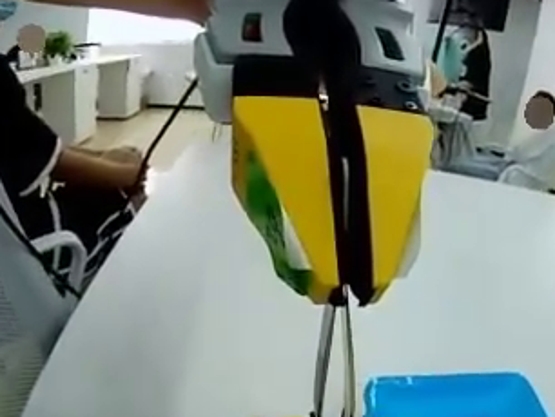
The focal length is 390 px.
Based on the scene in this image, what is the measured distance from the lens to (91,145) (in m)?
3.081

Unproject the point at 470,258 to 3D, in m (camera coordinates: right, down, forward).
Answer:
(0.263, 0.065, 0.473)

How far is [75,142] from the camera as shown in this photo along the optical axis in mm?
3071

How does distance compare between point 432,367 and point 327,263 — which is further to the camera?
point 432,367

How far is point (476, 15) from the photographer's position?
1557 millimetres

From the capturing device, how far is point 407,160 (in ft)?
0.332

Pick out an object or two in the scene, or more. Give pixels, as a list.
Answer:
- tweezers [334, 374]

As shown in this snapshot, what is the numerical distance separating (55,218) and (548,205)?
1.148m

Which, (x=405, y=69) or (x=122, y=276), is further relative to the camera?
(x=122, y=276)

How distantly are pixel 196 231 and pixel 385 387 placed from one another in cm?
31.9

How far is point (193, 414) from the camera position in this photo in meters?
0.233

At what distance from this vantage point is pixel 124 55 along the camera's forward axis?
3877mm

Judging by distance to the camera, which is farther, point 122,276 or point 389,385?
point 122,276

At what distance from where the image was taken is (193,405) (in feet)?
0.788

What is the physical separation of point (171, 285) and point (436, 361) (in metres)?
0.260

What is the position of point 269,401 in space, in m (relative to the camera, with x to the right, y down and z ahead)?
(-0.009, 0.137, 0.250)

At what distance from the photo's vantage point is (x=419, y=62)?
12.2 centimetres

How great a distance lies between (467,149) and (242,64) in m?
2.627
